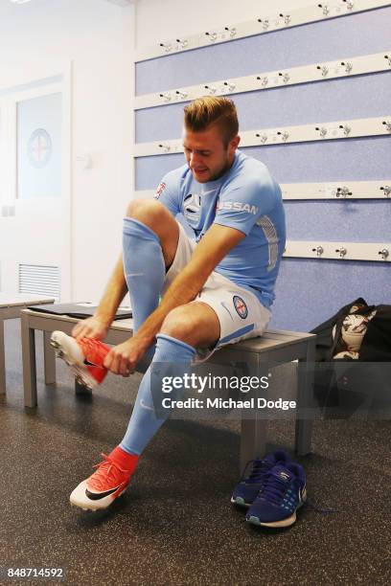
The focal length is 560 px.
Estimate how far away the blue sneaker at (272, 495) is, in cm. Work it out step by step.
Edges: (296, 464), (266, 528)
Physical span across the line of sight ≈ 16.9 cm
Span in the image = √((296 − 266)² + (528 − 464)²) = 71 px
Distance = focal length × physical span ÷ span in the image = 560 × 16.9 ÷ 71 = 133.3 cm
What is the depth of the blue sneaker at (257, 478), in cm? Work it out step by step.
Edges: (278, 450), (233, 504)
Physical span across the line of sight ≈ 17.6 cm
Span in the image = √((278 − 233)² + (504 − 450)²) = 70 px
Distance = focal length × physical span ÷ span in the image = 560 × 17.6 ÷ 70 = 140.8 cm
